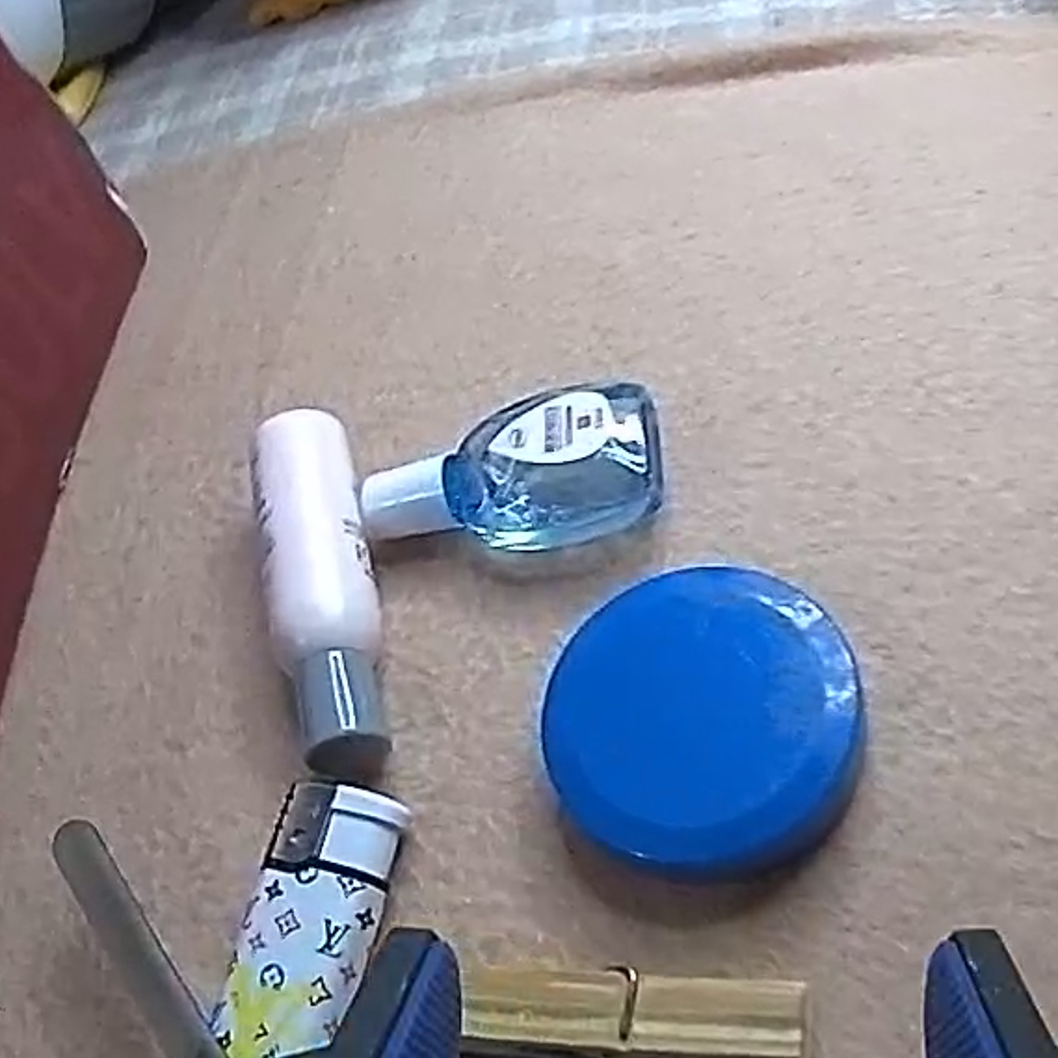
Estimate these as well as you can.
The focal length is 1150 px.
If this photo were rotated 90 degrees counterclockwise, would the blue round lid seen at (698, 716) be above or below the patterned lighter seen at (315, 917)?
above
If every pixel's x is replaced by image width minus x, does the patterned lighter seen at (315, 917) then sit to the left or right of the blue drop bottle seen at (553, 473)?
right
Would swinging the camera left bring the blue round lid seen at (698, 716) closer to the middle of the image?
no
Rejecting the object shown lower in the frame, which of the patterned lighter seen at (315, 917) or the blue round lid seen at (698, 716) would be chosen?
the blue round lid
